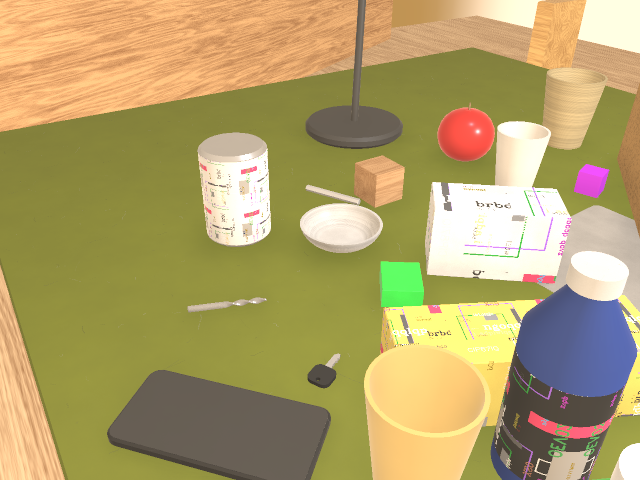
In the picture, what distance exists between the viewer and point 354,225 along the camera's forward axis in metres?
0.680

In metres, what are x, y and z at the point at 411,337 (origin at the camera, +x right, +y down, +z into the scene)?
(0.067, 0.071, 0.423)

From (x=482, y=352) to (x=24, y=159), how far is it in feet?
2.402

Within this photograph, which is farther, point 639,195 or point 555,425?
point 639,195

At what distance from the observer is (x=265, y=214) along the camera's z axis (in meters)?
0.648

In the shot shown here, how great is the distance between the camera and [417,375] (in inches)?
14.89

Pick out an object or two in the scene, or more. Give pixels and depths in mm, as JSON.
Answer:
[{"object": "cube", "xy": [378, 181], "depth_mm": 713}]

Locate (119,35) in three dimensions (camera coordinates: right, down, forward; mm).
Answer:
(-983, -1002, 2837)

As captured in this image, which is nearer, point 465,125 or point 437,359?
point 437,359

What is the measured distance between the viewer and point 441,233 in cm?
57.7

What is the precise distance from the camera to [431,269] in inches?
23.65

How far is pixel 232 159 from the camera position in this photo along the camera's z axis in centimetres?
59.2

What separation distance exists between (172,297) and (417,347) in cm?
29.1

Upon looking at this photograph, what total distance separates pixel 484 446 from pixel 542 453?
0.065 meters

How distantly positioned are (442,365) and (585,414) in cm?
8.6

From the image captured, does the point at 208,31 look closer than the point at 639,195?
No

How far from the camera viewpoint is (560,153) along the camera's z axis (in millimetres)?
877

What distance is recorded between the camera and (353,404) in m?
0.456
